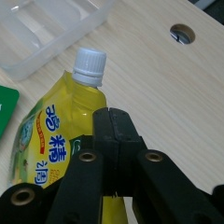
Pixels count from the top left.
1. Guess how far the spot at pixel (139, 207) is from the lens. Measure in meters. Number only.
0.08
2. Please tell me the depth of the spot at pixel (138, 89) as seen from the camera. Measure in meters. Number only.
0.33
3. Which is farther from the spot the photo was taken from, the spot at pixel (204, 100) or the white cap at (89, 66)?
spot at pixel (204, 100)
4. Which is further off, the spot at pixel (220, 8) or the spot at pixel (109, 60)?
spot at pixel (220, 8)
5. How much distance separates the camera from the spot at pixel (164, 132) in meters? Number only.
0.31
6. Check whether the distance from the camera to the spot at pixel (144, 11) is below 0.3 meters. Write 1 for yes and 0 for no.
0
